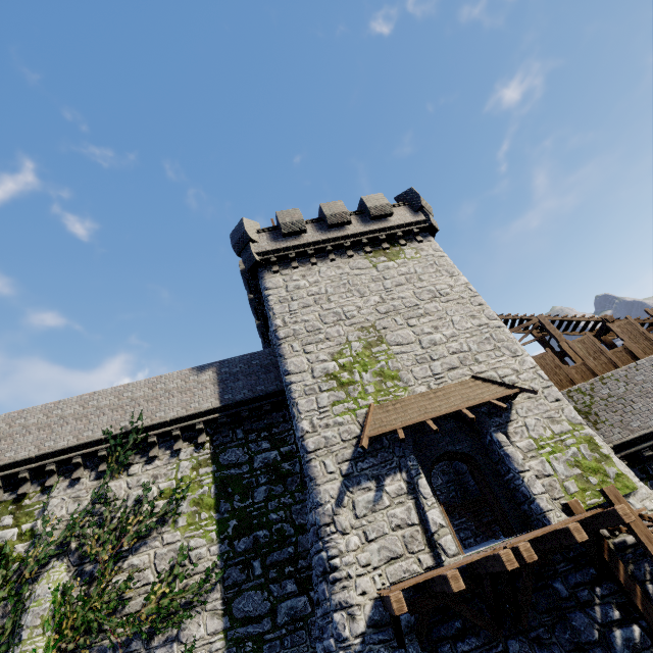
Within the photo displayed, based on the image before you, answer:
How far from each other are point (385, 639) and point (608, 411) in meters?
12.2

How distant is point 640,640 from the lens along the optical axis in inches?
309

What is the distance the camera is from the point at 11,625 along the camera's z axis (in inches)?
413

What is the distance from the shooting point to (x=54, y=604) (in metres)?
10.6

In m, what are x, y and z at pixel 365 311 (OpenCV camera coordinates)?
(1.78, -0.67, 14.83)

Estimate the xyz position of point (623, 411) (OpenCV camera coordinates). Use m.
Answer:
(12.05, 3.45, 13.23)

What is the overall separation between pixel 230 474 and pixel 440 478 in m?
11.3

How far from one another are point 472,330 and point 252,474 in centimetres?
1107

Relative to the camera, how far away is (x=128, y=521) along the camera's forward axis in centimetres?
1208

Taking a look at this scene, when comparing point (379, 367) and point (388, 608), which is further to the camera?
point (379, 367)

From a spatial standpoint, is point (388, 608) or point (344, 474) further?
point (344, 474)

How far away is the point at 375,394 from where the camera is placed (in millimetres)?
12242

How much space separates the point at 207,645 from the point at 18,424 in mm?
12115

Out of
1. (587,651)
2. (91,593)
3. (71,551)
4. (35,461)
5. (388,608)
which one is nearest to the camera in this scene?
(388,608)

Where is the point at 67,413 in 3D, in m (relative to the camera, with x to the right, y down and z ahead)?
(-11.65, 3.93, 14.71)

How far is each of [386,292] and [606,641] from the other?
1265cm

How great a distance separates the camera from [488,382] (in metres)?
12.1

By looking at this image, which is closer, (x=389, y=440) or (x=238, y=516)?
(x=389, y=440)

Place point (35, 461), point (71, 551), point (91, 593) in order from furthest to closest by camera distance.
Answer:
point (35, 461)
point (71, 551)
point (91, 593)

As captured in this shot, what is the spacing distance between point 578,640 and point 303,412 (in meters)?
9.35

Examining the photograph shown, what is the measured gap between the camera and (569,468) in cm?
1045

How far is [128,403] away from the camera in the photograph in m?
15.0

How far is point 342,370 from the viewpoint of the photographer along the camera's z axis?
12914 millimetres
